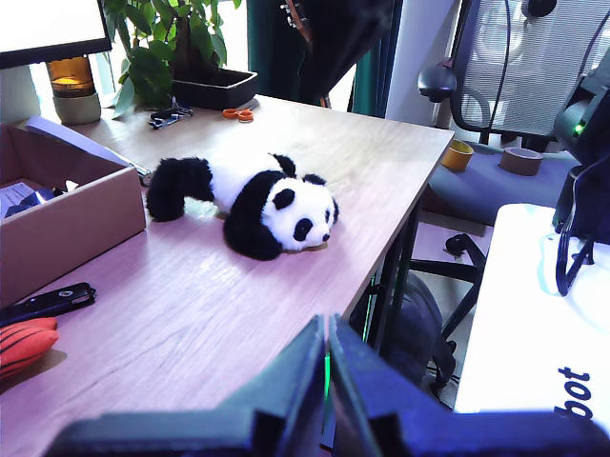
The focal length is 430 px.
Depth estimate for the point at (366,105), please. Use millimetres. 1557
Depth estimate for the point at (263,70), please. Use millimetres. 1113
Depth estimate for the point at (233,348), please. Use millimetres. 304
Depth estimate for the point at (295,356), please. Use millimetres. 101
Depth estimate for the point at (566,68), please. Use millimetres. 1155
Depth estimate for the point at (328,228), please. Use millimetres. 408
